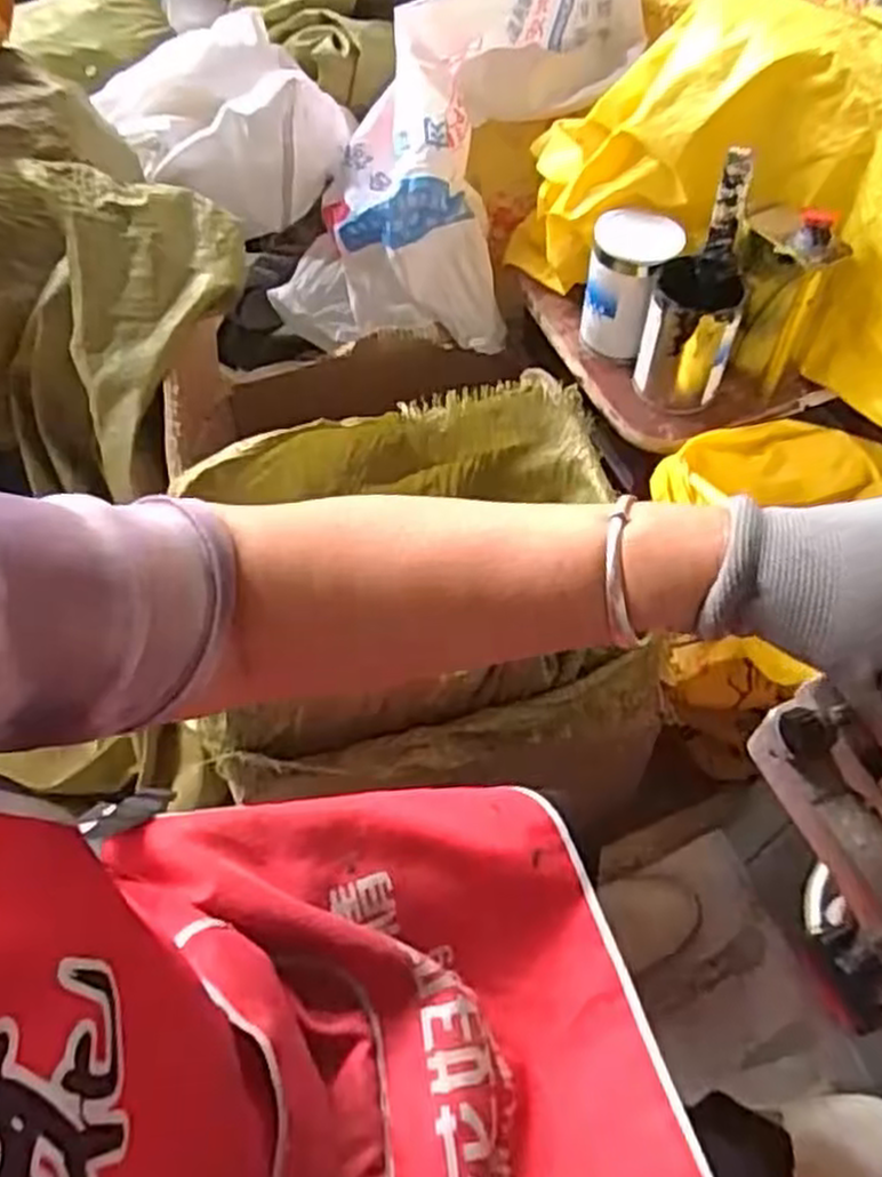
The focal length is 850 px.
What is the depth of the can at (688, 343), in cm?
98.8
